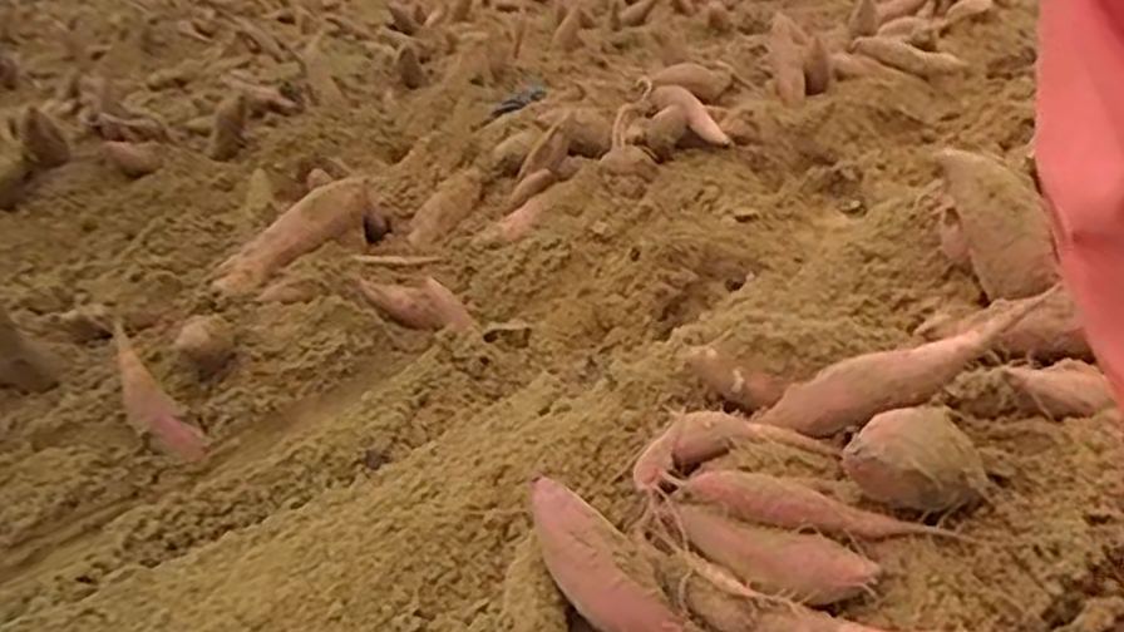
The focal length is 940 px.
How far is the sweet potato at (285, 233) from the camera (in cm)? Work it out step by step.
Endpoints: (211, 284), (369, 198)
Real size ≈ 26.9 cm
Apparent size = √((369 − 211)² + (284 − 198)²) = 180 px
Depth = focal length × real size ÷ apparent size = 940 × 26.9 ÷ 180 = 140.5 cm
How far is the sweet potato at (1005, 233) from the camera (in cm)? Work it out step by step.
Endpoints: (971, 151), (1019, 298)
Real size ≈ 16.4 cm
Apparent size = √((1019 − 971)² + (298 − 151)²) = 155 px
Depth = focal length × real size ÷ apparent size = 940 × 16.4 ÷ 155 = 99.5 cm
